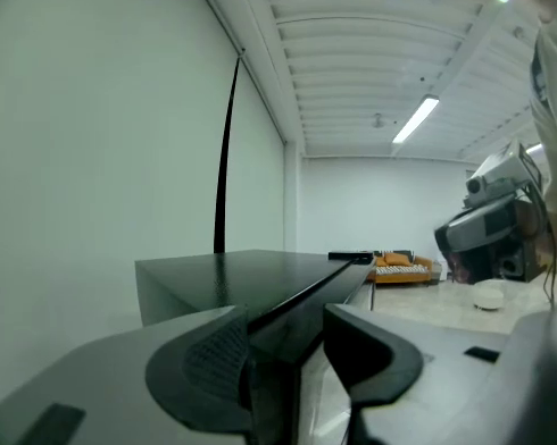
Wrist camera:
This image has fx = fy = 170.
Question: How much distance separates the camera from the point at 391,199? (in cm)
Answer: 343.0 cm.

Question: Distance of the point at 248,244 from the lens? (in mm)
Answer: 1442 mm.

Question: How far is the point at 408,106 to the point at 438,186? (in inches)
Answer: 94.7 in.

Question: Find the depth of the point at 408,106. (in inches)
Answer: 75.3 in.

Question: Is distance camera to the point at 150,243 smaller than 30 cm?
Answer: No.

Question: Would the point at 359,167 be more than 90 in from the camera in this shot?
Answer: Yes.

